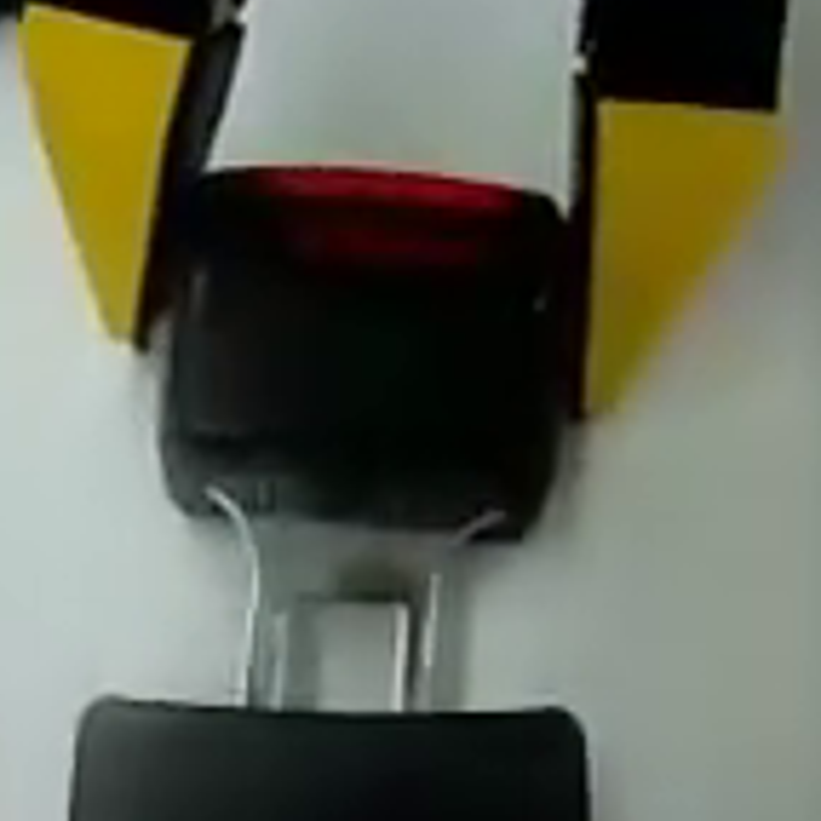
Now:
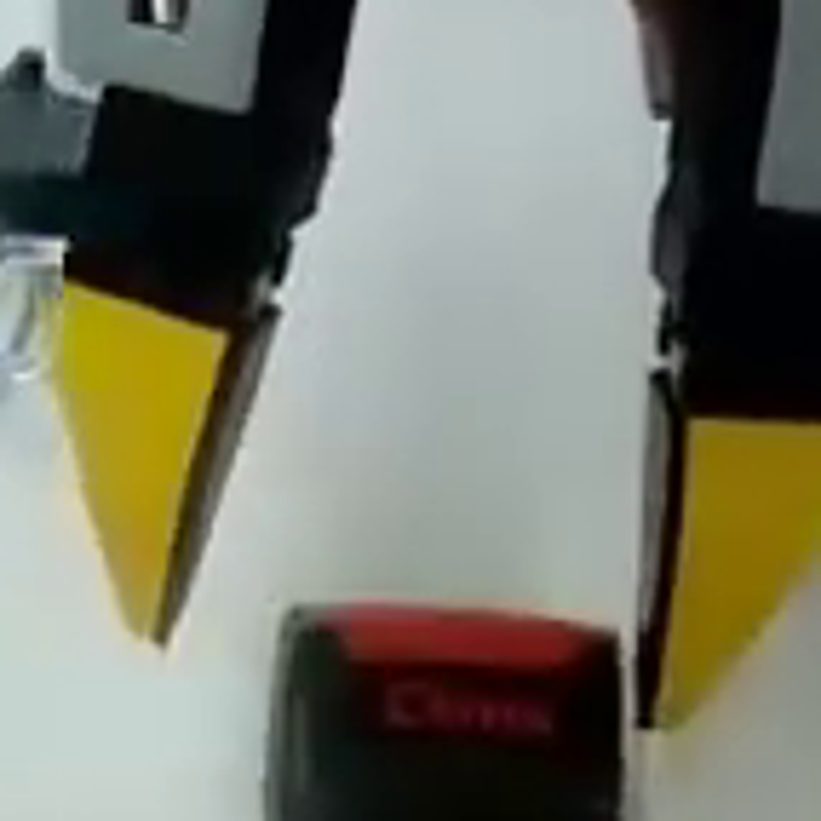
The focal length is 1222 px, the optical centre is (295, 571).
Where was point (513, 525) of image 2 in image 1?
hidden
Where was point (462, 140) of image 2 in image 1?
out of view
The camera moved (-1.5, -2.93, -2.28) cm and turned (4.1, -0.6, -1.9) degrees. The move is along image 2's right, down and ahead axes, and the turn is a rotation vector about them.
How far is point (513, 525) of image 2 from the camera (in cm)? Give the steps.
Same point in image 1: hidden, so can't triangulate
Depth by eye ≈ 20.3 cm
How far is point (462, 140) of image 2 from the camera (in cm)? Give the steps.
Same point in image 1: out of view, so can't triangulate
Depth by eye ≈ 25.3 cm
